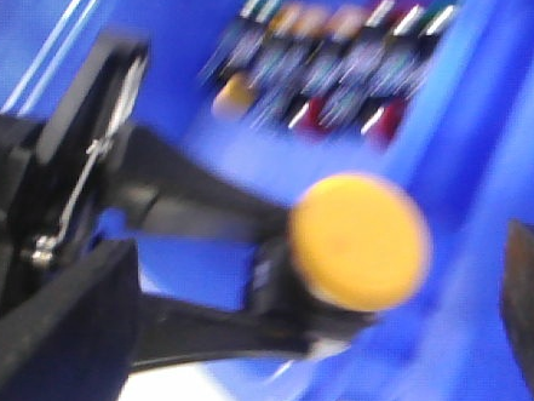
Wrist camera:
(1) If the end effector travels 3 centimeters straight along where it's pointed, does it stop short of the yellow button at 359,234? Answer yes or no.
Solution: Yes
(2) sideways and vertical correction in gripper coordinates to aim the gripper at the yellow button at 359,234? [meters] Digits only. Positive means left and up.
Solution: (-0.012, -0.022)
